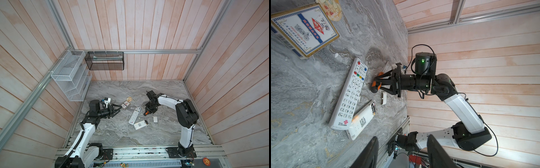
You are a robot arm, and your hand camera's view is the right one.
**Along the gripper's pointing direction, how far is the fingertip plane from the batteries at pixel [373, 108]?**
about 22.3 centimetres

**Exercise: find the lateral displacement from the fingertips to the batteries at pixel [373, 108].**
left by 10.5 centimetres

